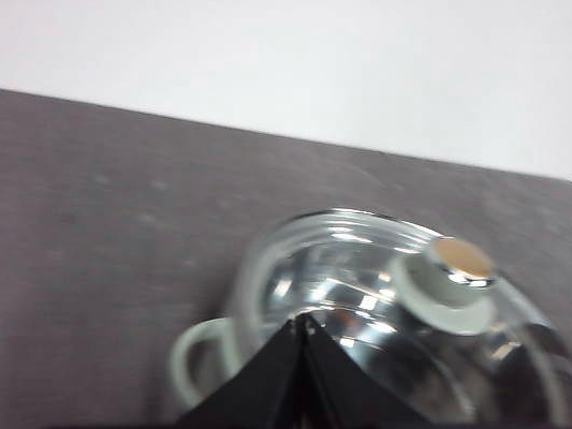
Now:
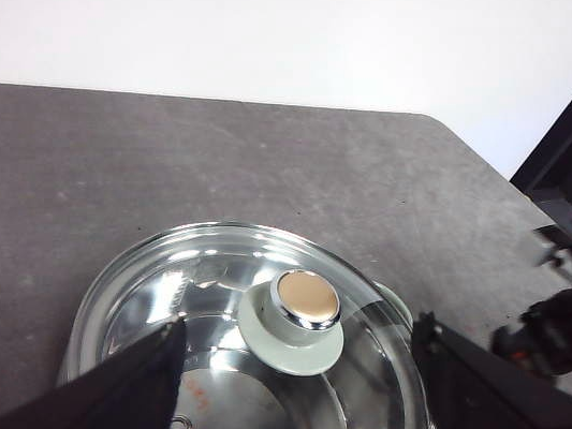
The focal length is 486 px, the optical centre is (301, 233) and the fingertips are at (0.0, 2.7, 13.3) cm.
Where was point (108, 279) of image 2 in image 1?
[275, 237]
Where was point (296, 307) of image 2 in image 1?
[451, 263]
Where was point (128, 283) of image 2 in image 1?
[293, 243]
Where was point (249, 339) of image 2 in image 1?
[404, 294]
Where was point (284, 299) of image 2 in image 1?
[440, 256]
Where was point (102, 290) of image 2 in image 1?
[268, 244]
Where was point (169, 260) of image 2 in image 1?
[326, 238]
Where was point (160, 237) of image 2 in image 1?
[321, 214]
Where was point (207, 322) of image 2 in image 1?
[343, 314]
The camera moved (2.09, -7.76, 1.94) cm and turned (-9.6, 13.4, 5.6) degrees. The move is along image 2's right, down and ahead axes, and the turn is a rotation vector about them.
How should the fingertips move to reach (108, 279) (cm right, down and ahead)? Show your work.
Same point in image 1: (275, 237)
Lens distortion: small
With the camera's turn undone = (275, 237) rotated by (9.6, -13.4, -5.6) degrees = (153, 162)
Disparity in y = 162 − 279 = -117 px
Pixels from centre = 162 − 233 = -71 px
Depth = (focal length × move down − pixels from centre × move ahead) ÷ disparity = (486 × (-7.76) − (-71) × 1.94) ÷ (-117) = (-3771.36 − (-137.74)) ÷ (-117) = -3633.62 ÷ (-117) = 31.1 cm
Right of the camera = (x − centre x) × depth ÷ focal length = (108 − 301) × 31.1 ÷ 486 = -12.4 cm
Down from the camera = (y − centre y) × depth ÷ focal length = (279 − 233) × 31.1 ÷ 486 = 2.9 cm
From the fingertips = (right, down, depth) − fingertips = (-12.4, 2.9, 31.1) − (0.0, 2.7, 13.3) = (-12.4, 0.2, 17.8) cm
Between the fingers? no
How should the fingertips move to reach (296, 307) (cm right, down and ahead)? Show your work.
Same point in image 1: (451, 263)
Lens distortion: small
With the camera's turn undone = (451, 263) rotated by (9.6, -13.4, -5.6) degrees = (331, 173)
Disparity in y = 173 − 307 = -134 px
Pixels from centre = 173 − 233 = -60 px
Depth = (focal length × move down − pixels from centre × move ahead) ÷ disparity = (486 × (-7.76) − (-60) × 1.94) ÷ (-134) = (-3771.36 − (-116.4)) ÷ (-134) = -3654.96 ÷ (-134) = 27.3 cm
Right of the camera = (x − centre x) × depth ÷ focal length = (296 − 301) × 27.3 ÷ 486 = -0.3 cm
Down from the camera = (y − centre y) × depth ÷ focal length = (307 − 233) × 27.3 ÷ 486 = 4.2 cm
From the fingertips = (right, down, depth) − fingertips = (-0.3, 4.2, 27.3) − (0.0, 2.7, 13.3) = (-0.3, 1.5, 14.0) cm
Between the fingers? no
